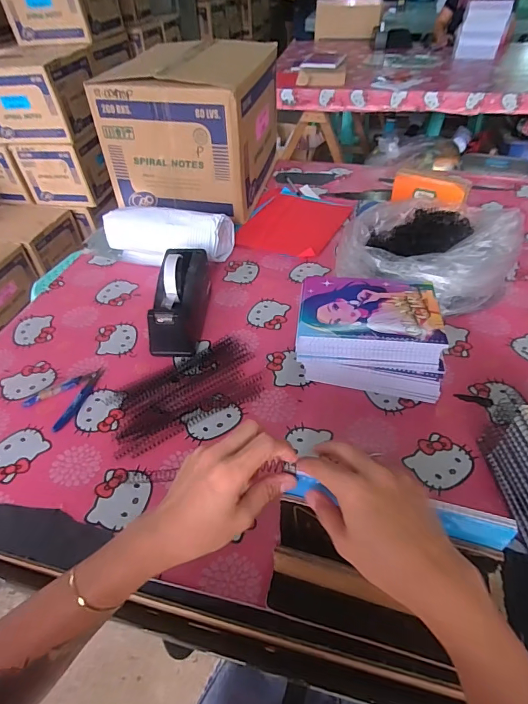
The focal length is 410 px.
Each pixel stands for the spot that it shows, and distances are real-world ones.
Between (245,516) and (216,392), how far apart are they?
32.1 centimetres

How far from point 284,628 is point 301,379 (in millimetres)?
340

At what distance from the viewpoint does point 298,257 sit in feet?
2.961

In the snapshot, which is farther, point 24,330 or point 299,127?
point 299,127

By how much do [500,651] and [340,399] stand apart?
39.3cm

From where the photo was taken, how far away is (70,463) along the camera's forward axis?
0.568 metres

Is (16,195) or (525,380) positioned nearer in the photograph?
(525,380)

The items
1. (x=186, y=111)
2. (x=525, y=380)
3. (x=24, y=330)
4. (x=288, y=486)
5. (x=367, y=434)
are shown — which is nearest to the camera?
(x=288, y=486)

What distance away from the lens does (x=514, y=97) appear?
6.148ft

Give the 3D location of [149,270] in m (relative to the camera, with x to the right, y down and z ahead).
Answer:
(-0.255, -0.180, 0.912)

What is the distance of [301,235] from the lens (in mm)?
965

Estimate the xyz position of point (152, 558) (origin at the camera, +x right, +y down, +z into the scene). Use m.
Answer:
(-0.090, 0.167, 0.332)

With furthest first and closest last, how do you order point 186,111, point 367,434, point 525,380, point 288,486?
point 186,111 → point 525,380 → point 367,434 → point 288,486

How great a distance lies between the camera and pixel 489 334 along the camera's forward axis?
0.725 m

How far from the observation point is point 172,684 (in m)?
1.101

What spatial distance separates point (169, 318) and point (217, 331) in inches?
4.48

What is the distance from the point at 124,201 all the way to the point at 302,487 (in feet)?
3.083

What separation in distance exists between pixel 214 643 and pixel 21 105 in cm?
245.5

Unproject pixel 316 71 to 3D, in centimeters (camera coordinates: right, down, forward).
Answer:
(25.5, -137.0, 201.2)

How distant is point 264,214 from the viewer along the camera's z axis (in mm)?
1052

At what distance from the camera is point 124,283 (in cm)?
87.7

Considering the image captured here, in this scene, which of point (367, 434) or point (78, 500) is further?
point (367, 434)

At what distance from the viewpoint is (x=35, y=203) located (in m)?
2.353
